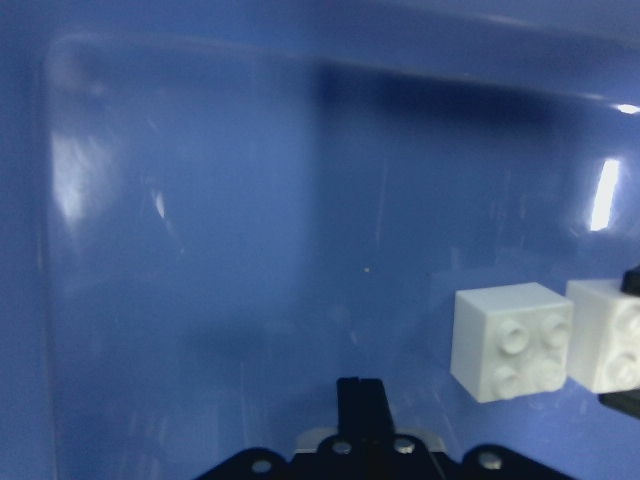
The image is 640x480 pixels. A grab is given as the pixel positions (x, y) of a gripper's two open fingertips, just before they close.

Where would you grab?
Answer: [[469, 417], [526, 236]]

